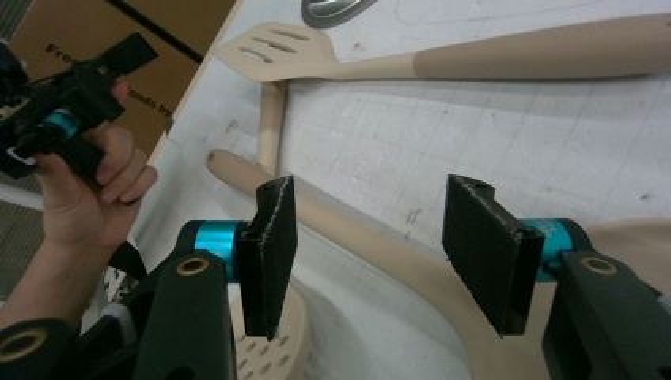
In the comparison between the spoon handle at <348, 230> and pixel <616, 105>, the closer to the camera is pixel <616, 105>.
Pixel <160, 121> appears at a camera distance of 1.743 m.
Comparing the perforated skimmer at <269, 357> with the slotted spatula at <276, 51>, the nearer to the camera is the perforated skimmer.
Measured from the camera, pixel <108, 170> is 0.290 m away.
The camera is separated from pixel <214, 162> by 0.255 m.
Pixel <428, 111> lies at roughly 0.181 m from the camera.
